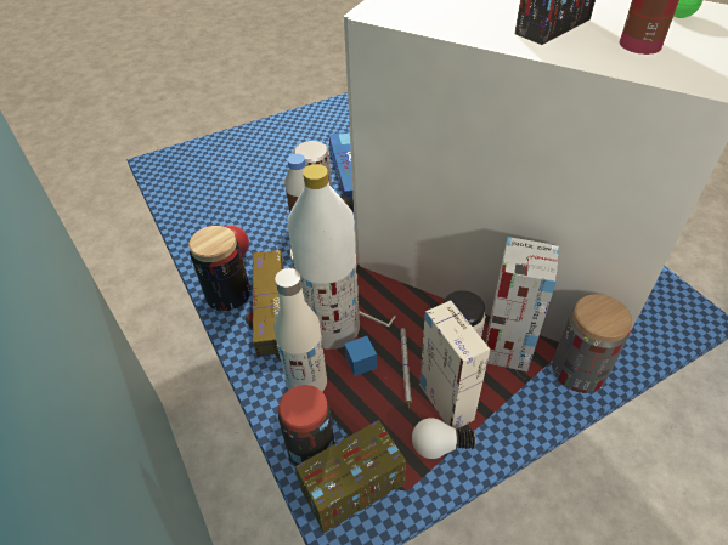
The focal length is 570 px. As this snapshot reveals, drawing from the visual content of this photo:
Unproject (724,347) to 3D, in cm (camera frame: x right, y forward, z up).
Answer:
(124.3, 194.9, -25.9)

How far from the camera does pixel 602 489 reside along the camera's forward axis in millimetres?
1635

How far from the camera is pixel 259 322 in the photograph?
2.921ft

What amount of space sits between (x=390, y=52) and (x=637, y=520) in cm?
148.4

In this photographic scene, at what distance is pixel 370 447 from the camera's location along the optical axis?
2.335ft

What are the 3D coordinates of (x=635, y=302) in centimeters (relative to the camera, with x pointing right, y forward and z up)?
(36.7, 76.8, -4.1)

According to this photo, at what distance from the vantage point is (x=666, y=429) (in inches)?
69.05

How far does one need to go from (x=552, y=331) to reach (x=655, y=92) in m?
0.416

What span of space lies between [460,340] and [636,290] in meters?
0.260

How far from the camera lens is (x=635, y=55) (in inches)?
24.29

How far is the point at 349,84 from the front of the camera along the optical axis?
765 millimetres

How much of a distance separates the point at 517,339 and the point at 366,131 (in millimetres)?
363

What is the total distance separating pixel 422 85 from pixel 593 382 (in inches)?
18.66

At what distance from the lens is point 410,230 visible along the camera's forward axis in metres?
0.891

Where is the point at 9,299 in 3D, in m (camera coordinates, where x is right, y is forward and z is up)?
(-0.359, 0.591, -0.027)

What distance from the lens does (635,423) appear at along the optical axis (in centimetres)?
177.1

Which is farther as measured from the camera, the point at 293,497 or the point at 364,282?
the point at 364,282

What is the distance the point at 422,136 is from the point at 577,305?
0.308 meters

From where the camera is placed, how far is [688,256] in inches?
88.36
